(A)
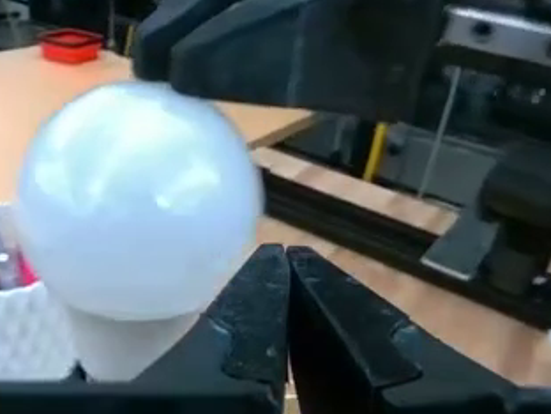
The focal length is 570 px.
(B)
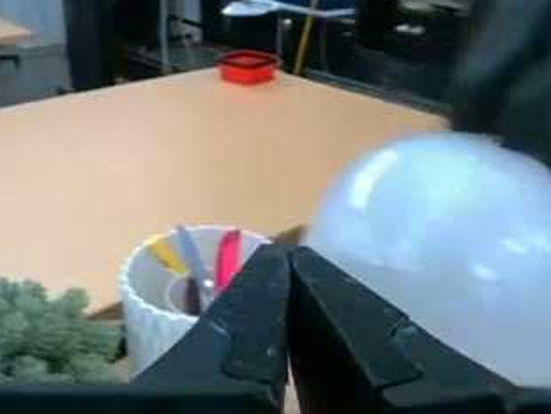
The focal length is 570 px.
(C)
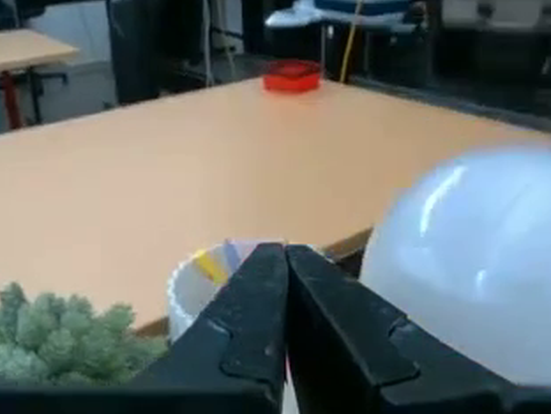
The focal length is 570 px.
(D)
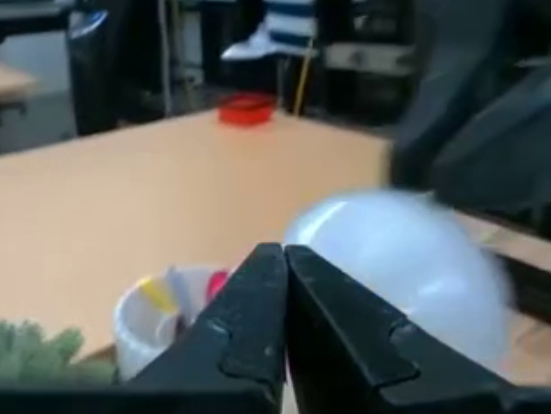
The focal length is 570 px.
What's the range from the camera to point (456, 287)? 13.4 cm, roughly.
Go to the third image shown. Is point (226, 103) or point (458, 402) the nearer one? Point (458, 402) is closer to the camera.
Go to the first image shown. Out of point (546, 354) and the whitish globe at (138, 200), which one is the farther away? Point (546, 354) lies farther out.
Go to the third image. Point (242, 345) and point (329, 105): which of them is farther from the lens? Point (329, 105), it's more distant.
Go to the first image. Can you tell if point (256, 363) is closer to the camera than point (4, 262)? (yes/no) yes
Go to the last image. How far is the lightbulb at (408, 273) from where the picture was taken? 12.8 cm or so.
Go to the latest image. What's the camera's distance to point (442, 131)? Maybe 15.1 cm.
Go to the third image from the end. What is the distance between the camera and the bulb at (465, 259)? 10.5 cm from the camera.
